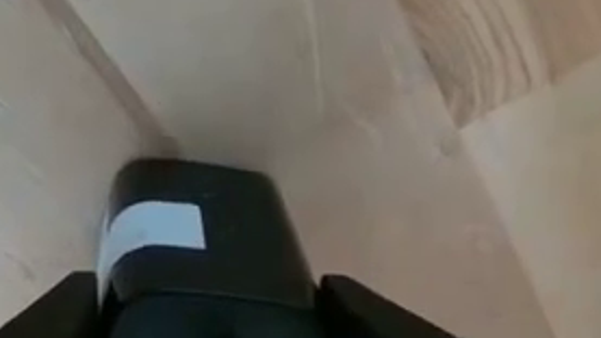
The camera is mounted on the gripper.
Input: Tell which is farther away: the spot at x=64, y=76 or the spot at x=528, y=222.
Output: spot at x=528, y=222
Input: dist the black plug adapter at x=196, y=278 to the spot at x=539, y=55, in mm? Just the number.
Output: 72
Input: Report the point-to-point distance between the spot at x=37, y=29 and the spot at x=170, y=258. Give it in mm. Just the number.
Output: 43
